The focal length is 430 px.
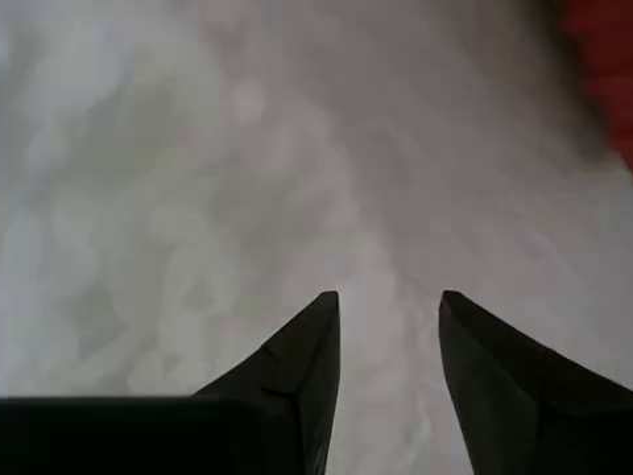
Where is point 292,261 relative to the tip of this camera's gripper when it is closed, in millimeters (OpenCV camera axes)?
(-28, -9, 64)

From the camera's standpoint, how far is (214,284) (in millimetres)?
162

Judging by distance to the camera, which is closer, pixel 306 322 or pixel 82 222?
pixel 306 322

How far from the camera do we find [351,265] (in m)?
0.18

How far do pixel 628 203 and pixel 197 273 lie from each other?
10.09 inches

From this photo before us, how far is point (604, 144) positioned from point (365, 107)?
159 mm

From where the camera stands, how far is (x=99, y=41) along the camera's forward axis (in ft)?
0.47

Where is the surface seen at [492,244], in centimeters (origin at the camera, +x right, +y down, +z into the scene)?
(9.0, 0.4, 21.2)

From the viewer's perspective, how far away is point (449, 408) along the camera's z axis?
213mm

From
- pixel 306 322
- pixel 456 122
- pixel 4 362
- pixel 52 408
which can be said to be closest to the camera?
pixel 52 408

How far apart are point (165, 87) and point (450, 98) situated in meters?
0.12

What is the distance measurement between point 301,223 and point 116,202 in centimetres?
6.6

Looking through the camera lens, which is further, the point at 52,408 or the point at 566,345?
the point at 566,345

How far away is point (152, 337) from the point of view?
0.508ft

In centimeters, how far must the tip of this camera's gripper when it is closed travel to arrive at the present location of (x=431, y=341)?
10.6

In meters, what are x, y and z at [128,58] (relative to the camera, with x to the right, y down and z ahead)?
(-0.062, -0.059, 0.146)

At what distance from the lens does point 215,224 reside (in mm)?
160

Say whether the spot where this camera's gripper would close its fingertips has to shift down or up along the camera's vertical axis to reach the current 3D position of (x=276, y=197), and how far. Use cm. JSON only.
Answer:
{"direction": "up", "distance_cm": 3.5}

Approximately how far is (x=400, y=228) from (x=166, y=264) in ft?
0.32

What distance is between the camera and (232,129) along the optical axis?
0.524 feet

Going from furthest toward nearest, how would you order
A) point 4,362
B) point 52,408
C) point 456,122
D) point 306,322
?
point 456,122 → point 4,362 → point 306,322 → point 52,408

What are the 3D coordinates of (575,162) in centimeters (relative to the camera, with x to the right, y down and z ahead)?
(14.6, -4.2, 23.0)

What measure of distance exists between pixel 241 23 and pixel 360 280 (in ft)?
0.36

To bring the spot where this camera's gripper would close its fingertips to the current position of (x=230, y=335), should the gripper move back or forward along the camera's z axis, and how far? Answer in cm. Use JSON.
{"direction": "forward", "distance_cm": 5.7}

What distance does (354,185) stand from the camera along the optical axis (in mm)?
180

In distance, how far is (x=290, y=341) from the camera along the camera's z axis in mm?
76

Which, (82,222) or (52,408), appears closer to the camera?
(52,408)
